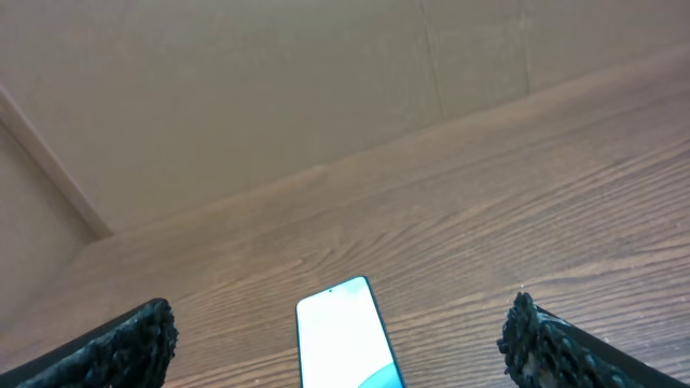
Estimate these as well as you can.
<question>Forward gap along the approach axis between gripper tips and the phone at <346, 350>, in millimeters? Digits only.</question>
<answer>122</answer>
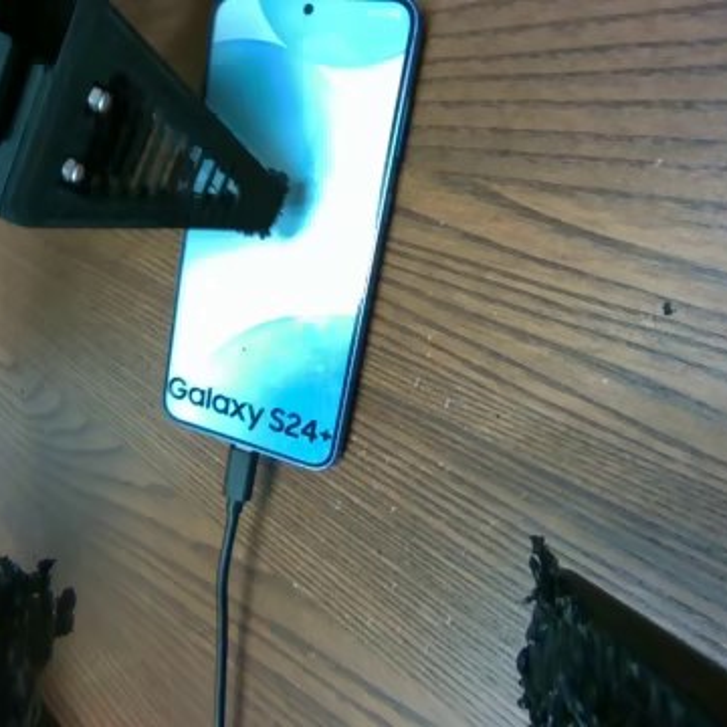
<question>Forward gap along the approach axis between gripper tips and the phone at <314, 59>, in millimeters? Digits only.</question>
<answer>171</answer>
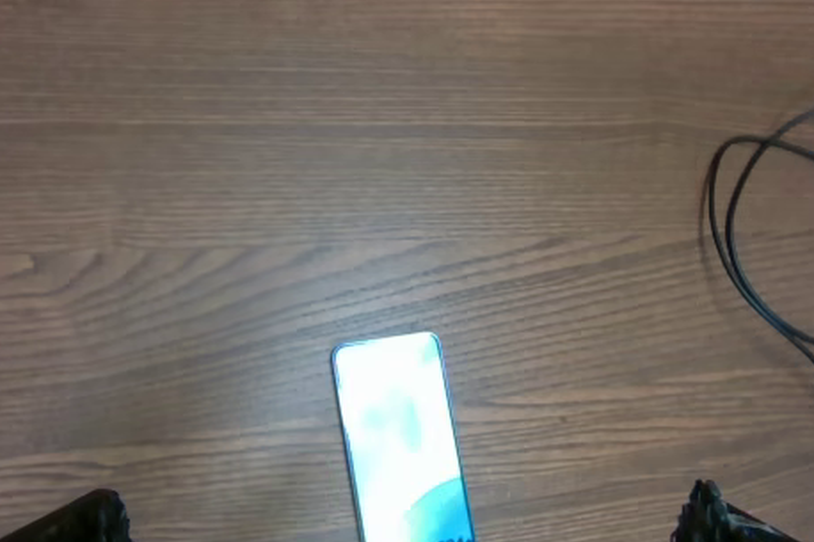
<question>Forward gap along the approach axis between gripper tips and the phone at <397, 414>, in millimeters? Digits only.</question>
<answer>250</answer>
